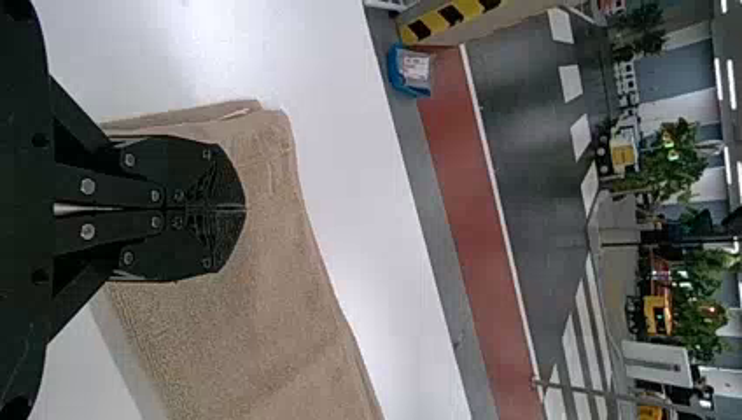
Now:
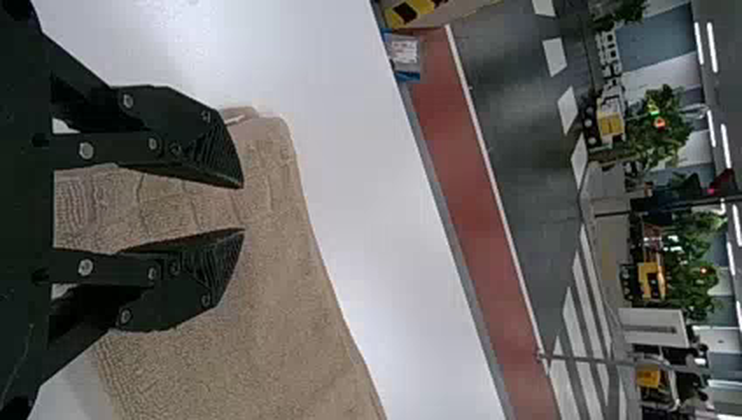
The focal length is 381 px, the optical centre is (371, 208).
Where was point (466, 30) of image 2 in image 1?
[480, 51]
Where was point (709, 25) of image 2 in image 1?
[729, 62]
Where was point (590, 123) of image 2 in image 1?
[603, 151]
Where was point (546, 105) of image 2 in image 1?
[559, 131]
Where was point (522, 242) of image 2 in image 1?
[524, 265]
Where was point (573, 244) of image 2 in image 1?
[577, 272]
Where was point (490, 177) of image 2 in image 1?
[496, 198]
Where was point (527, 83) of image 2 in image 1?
[540, 107]
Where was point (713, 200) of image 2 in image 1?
[725, 238]
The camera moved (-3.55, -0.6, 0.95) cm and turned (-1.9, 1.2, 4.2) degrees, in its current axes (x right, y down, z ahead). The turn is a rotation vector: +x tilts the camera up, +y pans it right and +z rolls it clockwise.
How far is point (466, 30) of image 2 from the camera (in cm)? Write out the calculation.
Same point in image 1: (480, 51)
Lens distortion: small
With the camera's turn undone = (480, 51) rotated by (1.9, -1.2, -4.2) degrees = (461, 30)
Disparity in x = 461 - 466 = -5 px, too small to triangulate
Depth ≈ 309.0 cm
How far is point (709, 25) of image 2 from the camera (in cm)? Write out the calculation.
Same point in image 1: (729, 62)
Lens distortion: small
With the camera's turn undone = (729, 62) rotated by (1.9, -1.2, -4.2) degrees = (707, 25)
Disparity in x = 707 - 709 = -2 px, too small to triangulate
Depth ≈ 925.9 cm
